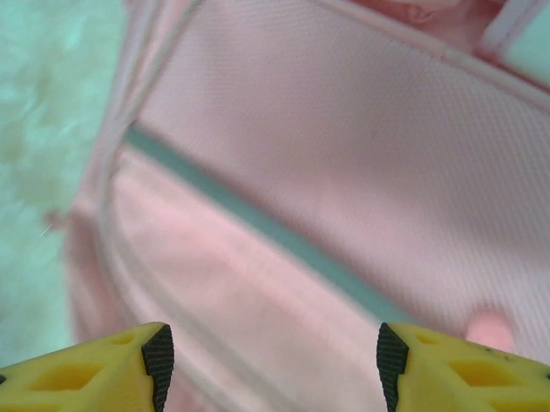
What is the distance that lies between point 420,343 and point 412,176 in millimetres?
66

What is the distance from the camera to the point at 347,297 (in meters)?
0.136

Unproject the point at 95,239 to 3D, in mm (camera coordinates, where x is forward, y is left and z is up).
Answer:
(176, 93, -17)

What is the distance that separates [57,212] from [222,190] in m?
0.175

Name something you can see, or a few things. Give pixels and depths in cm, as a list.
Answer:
- bag (361,145): 13.0 cm

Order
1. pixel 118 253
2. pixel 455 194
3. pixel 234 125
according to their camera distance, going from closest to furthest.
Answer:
pixel 455 194, pixel 234 125, pixel 118 253

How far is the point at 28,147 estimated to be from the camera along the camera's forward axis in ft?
0.869

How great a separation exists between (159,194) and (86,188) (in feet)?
0.168

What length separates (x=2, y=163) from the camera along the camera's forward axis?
275 mm

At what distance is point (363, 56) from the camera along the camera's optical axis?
0.405ft

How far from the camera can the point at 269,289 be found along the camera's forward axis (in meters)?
0.141

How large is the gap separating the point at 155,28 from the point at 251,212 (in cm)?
9.6

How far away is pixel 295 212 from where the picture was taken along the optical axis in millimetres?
136

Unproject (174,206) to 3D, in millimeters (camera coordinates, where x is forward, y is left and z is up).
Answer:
(156, 46, 0)

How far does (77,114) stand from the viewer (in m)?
0.249

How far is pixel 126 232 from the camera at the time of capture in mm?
167

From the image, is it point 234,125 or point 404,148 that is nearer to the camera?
point 404,148

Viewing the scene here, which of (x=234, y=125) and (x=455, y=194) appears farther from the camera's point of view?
(x=234, y=125)
